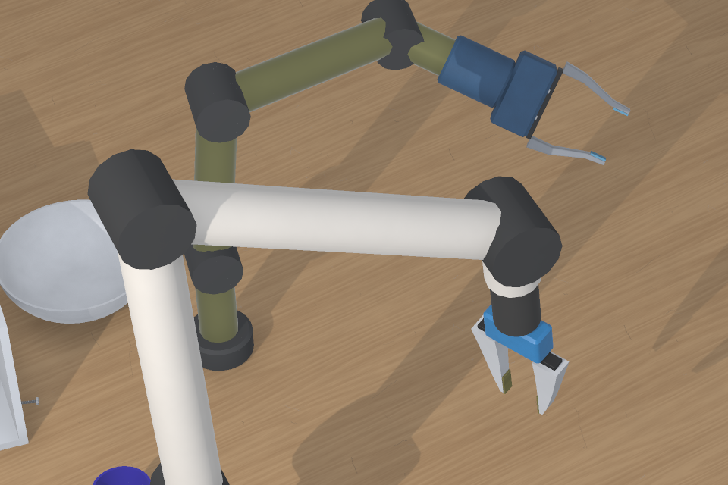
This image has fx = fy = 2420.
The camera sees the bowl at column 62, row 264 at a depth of 3.01 meters.
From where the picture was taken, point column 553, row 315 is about 2.93 meters away.
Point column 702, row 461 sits 2.76 meters from the camera.
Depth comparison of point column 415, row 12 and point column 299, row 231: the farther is point column 415, row 12.
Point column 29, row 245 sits 3.00 meters from the camera.
